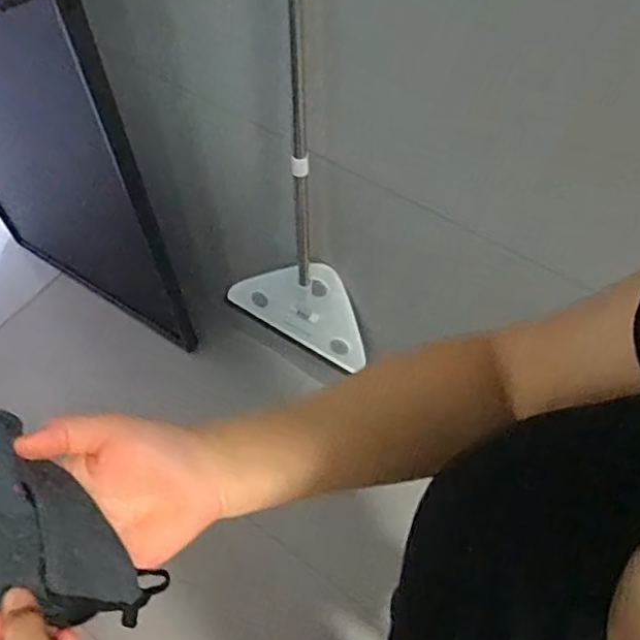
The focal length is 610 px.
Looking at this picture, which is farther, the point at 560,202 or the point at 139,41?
the point at 139,41

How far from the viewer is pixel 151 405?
1731 mm

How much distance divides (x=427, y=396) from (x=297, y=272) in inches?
33.12

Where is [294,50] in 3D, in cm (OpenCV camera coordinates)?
(-3.6, -36.8, 85.4)

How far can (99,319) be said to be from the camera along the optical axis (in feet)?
5.430

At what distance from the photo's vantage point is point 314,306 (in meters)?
1.250

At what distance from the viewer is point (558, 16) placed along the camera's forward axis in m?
0.624

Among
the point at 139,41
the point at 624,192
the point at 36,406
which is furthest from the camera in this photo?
the point at 36,406

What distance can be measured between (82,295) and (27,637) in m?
1.479

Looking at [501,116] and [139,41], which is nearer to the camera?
[501,116]

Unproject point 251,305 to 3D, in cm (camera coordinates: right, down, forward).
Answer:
(-15.1, -3.0, 132.2)

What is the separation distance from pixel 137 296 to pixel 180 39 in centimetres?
86.6

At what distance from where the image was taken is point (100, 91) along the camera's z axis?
1.013 metres

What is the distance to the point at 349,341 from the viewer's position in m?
1.281

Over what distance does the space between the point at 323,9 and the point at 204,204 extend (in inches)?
23.65

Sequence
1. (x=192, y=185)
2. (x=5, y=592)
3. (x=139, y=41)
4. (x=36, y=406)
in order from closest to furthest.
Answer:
(x=5, y=592) → (x=139, y=41) → (x=192, y=185) → (x=36, y=406)

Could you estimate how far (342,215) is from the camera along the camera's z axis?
1063 millimetres

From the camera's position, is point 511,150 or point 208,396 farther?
point 208,396

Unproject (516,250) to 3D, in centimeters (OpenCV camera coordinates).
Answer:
(26.9, -9.4, 85.3)

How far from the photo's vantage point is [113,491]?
33.9 cm

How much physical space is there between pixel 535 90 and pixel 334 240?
49.1cm

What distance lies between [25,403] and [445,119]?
1.363 meters

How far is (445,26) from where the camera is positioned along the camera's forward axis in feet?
2.459
